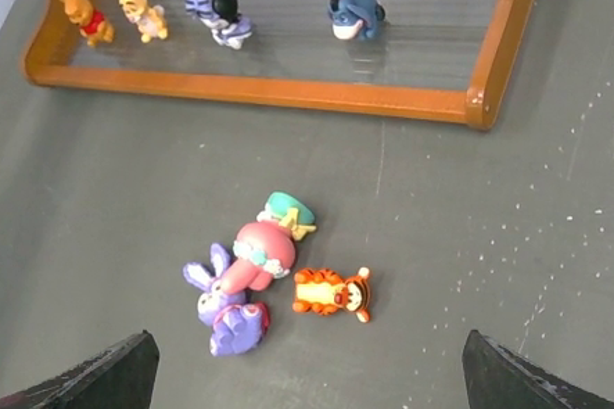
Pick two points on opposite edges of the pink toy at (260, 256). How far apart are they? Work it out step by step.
True size ≈ 7.0 cm
Edge pixels: (241, 290), (295, 199)
Apparent size = sqrt((295 - 241)^2 + (290 - 199)^2) = 106 px
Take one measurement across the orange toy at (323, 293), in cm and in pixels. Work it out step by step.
True size ≈ 4.8 cm
Edge pixels: (296, 292), (371, 295)
Apparent size = sqrt((371 - 296)^2 + (295 - 292)^2) = 75 px
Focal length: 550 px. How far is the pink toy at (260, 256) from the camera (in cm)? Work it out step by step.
Depth = focal length * true size / apparent size = 550 * 7.0 / 106 = 36.3 cm
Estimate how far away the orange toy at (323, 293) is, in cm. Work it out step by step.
Depth = focal length * true size / apparent size = 550 * 4.8 / 75 = 35.2 cm
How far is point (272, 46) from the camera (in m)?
0.460
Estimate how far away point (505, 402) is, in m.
0.118
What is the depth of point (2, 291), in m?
0.517
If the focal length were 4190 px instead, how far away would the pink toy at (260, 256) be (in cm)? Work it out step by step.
Depth = focal length * true size / apparent size = 4190 * 7.0 / 106 = 276.7 cm
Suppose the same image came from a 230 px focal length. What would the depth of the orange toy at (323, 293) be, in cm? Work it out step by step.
Depth = focal length * true size / apparent size = 230 * 4.8 / 75 = 14.7 cm
